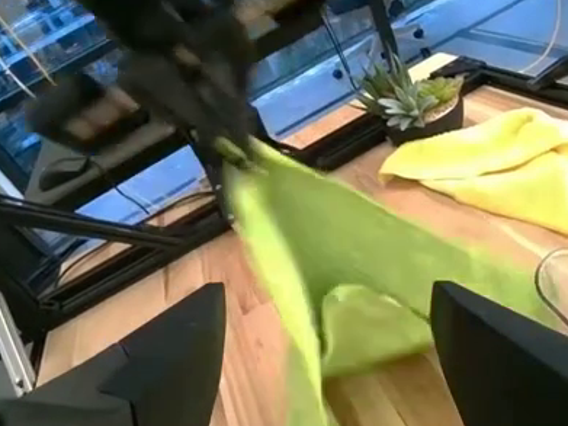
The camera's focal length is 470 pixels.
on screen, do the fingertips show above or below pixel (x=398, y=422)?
above
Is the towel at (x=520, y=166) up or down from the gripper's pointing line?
down
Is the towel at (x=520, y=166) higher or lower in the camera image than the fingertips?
higher
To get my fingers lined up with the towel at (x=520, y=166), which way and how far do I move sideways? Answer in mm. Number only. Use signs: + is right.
224
